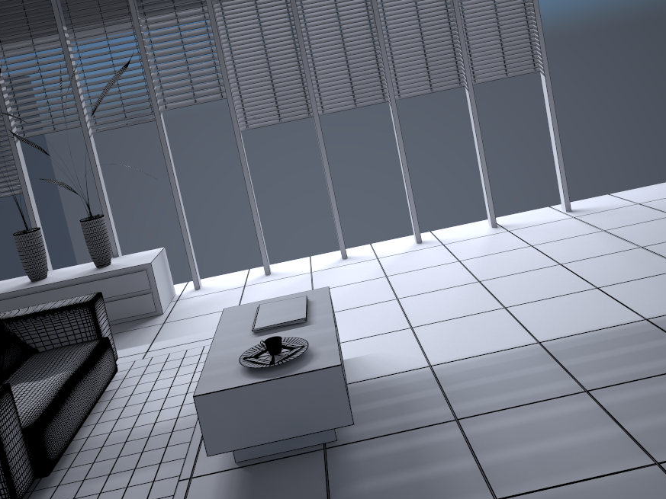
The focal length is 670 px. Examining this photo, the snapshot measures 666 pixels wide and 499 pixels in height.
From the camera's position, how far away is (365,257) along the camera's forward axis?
616cm

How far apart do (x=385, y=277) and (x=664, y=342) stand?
2.38 m

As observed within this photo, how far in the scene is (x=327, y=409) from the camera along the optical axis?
9.90 ft

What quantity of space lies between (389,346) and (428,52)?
10.2ft

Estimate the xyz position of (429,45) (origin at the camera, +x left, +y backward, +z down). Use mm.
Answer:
(-885, -6011, -1875)

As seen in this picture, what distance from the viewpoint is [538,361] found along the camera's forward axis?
3496 mm

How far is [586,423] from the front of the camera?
2.87 metres

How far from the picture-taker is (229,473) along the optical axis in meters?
3.08

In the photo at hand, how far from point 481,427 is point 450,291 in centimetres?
186

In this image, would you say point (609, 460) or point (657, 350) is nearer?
point (609, 460)

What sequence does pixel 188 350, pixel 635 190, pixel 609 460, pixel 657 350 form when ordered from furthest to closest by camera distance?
pixel 635 190 > pixel 188 350 > pixel 657 350 > pixel 609 460

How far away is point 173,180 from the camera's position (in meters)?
6.03

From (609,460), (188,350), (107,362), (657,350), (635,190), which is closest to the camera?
(609,460)

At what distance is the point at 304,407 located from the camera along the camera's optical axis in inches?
118

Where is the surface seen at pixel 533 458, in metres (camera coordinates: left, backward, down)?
(-0.78, -2.72, 0.81)

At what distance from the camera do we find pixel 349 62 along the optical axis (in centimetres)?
600

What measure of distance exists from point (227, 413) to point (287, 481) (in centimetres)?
38

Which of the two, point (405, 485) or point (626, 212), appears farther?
point (626, 212)

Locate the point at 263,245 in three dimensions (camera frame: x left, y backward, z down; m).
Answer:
(0.64, -6.21, -0.04)

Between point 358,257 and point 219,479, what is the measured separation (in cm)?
337

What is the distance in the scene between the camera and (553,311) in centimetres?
408

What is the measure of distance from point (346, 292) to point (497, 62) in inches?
103

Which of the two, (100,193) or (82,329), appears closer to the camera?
(82,329)
